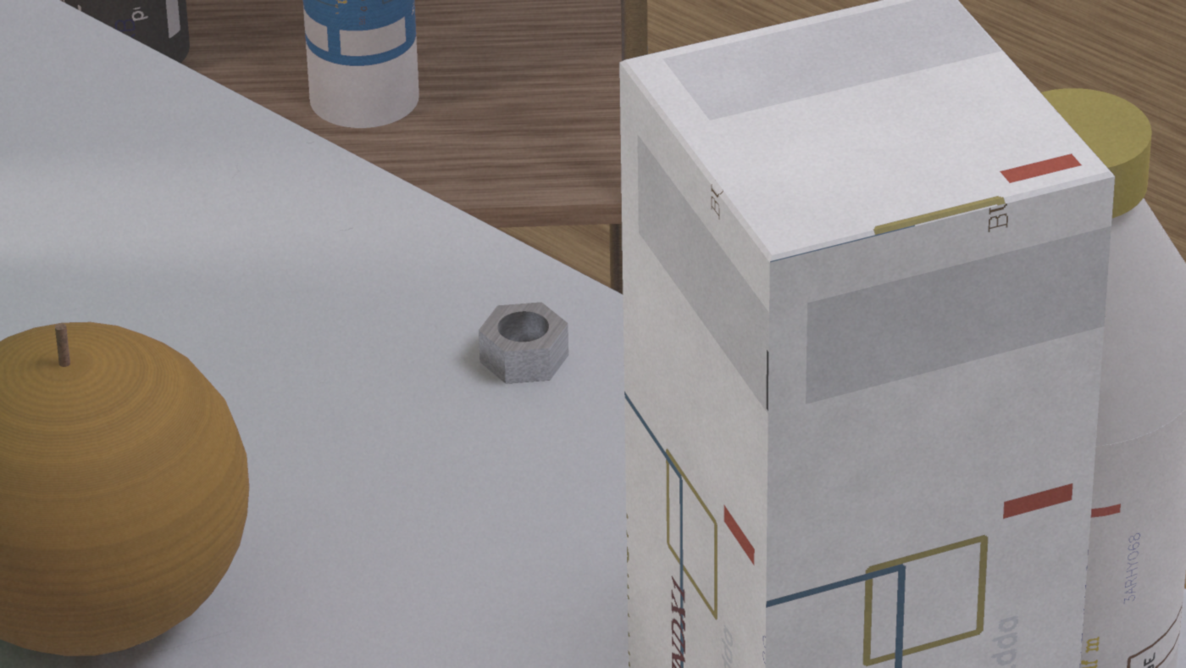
[request] Please verify whether the lens is less than 2000 mm from the nut at (523,342).
[reply] yep
[request] Which object has the greater depth, pixel (131,332) or pixel (1077,627)?
[reply] pixel (131,332)
[request] Looking at this photo, is pixel (779,17) or pixel (961,410) farther from where the picture was taken?
[reply] pixel (779,17)
[request] closest to cam between pixel (775,14) and pixel (224,591)?
[reply] pixel (224,591)
